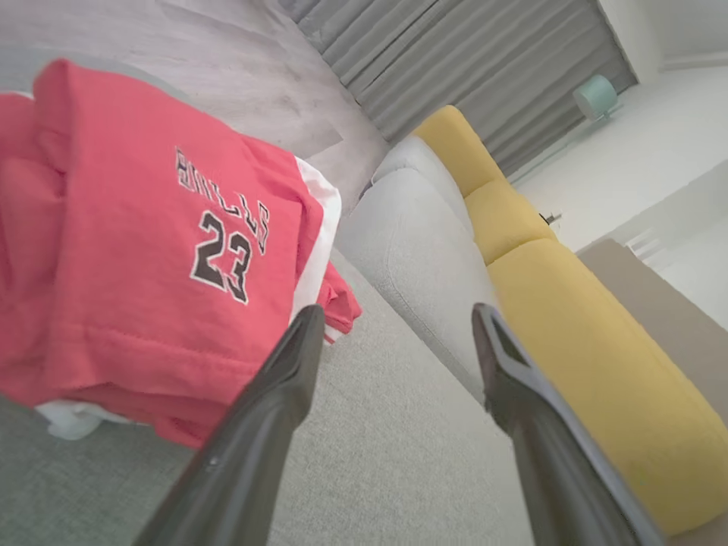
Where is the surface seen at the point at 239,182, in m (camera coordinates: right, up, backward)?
(-0.061, 0.044, -0.189)

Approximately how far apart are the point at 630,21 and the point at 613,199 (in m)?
2.04

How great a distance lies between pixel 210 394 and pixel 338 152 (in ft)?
6.63

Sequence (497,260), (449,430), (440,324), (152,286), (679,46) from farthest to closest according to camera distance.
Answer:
(679,46)
(497,260)
(440,324)
(449,430)
(152,286)

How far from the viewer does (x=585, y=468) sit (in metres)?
0.06

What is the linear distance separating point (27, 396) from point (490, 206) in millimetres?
2322

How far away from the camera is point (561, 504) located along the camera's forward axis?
0.191ft

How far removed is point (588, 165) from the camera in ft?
8.11

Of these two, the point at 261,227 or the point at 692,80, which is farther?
the point at 692,80

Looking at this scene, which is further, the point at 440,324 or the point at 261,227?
the point at 440,324

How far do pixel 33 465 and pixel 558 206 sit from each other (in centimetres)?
265.8

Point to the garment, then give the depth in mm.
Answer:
(102,243), 107 mm

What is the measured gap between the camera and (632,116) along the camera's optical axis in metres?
2.59

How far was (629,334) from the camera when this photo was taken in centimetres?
90.3

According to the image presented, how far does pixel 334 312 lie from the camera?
0.887ft

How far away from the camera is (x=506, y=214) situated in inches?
76.58

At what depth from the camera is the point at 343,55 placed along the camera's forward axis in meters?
3.29

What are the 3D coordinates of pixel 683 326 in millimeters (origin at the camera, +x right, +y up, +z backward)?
(1055, -175, -1106)
